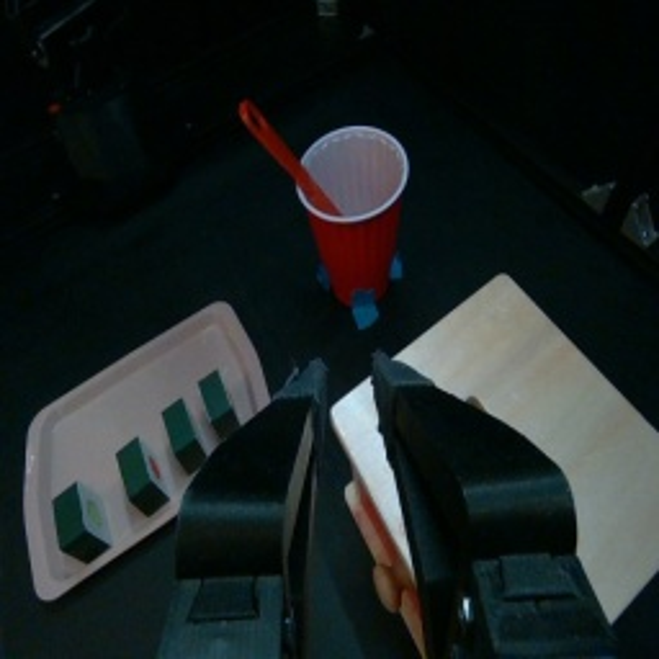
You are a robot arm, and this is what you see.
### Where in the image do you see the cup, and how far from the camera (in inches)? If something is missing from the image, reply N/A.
[356, 235], 14 in

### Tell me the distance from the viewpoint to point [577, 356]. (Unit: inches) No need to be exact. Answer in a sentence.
Seen from the camera, point [577, 356] lies at a depth of 10 in.

